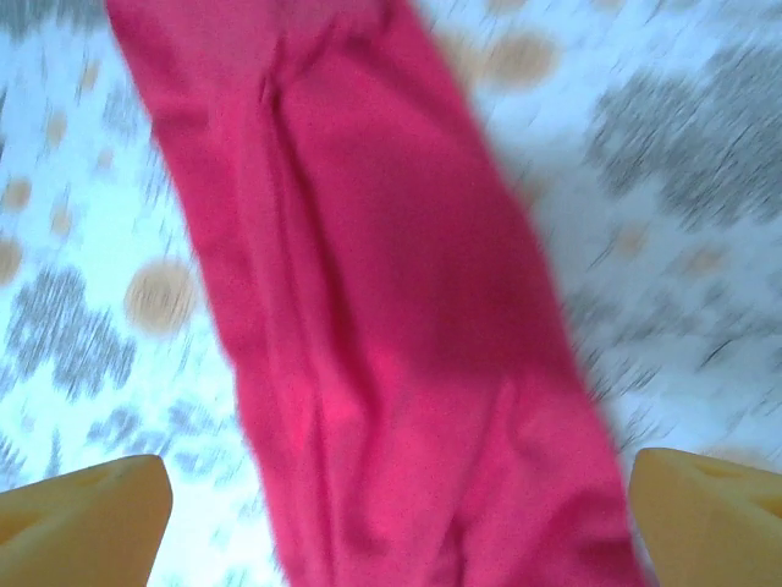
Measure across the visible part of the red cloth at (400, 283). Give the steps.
Real size ≈ 14.5 cm
Edges: (222, 340), (534, 242)
Apparent size = √((534 − 222)² + (340 − 242)²) = 327 px
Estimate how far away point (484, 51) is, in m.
0.225
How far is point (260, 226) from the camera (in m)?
0.219
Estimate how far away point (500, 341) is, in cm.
19.2
